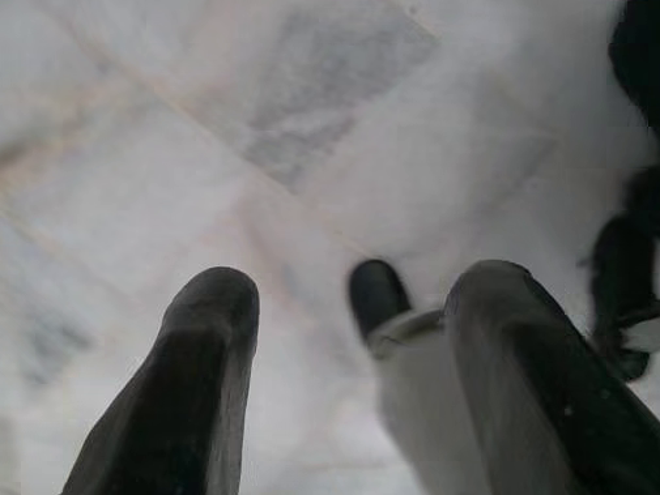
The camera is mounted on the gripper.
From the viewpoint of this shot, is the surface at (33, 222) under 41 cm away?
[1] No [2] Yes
1
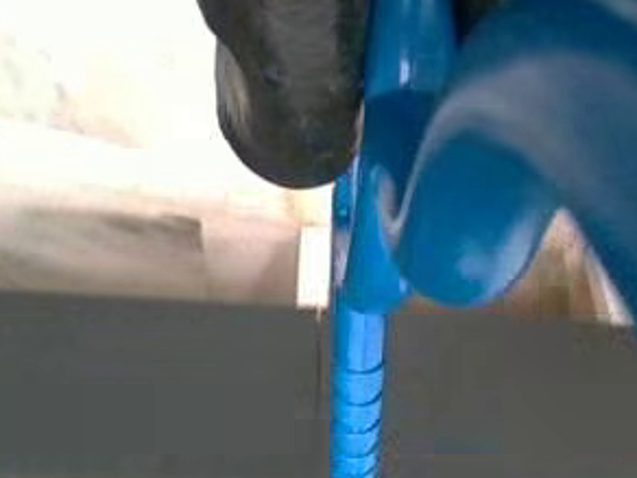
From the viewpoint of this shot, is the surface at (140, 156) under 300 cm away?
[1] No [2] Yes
2
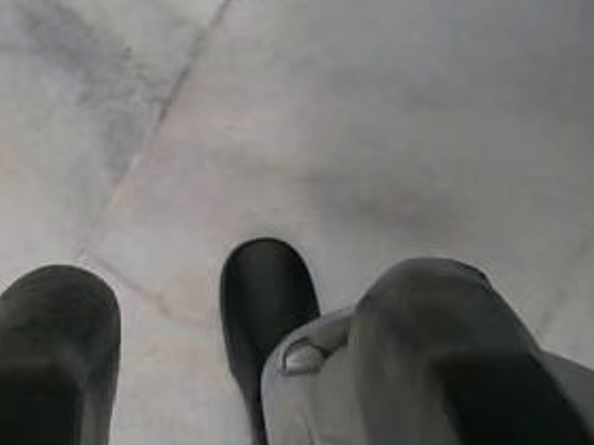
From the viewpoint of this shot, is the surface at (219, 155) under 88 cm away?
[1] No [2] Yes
2
